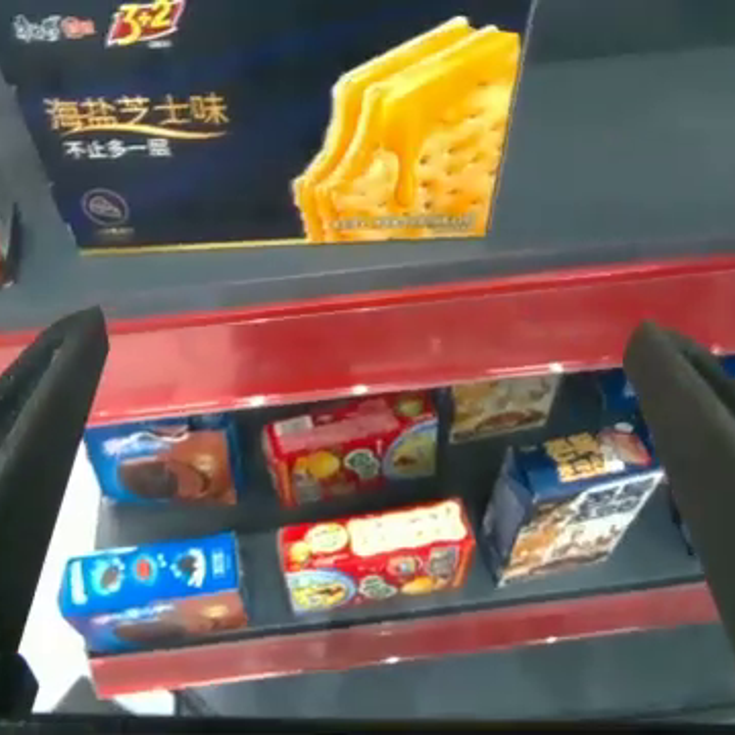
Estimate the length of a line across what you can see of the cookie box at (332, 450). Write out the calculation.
True span ≈ 14.6 cm
Opposite edges: (268, 465), (436, 427)
Apparent span = √((436 - 268)² + (465 - 427)²) = 172 px
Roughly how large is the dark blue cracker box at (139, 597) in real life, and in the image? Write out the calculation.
True span ≈ 13.3 cm
Opposite edges: (60, 608), (240, 583)
Apparent span = √((240 - 60)² + (608 - 583)²) = 182 px
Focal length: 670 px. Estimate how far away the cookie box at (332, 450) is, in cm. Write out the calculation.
Distance = focal length · true span / apparent span = 670 · 14.6 / 172 = 56.9 cm
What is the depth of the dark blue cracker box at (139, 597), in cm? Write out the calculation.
Distance = focal length · true span / apparent span = 670 · 13.3 / 182 = 49.0 cm
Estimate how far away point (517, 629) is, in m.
0.562
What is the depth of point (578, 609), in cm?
55.7
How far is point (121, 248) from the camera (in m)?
0.256
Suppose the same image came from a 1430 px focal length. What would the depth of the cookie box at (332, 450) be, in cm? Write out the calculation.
Distance = focal length · true span / apparent span = 1430 · 14.6 / 172 = 121.4 cm
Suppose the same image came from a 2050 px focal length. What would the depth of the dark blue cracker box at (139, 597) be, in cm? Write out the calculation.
Distance = focal length · true span / apparent span = 2050 · 13.3 / 182 = 149.8 cm
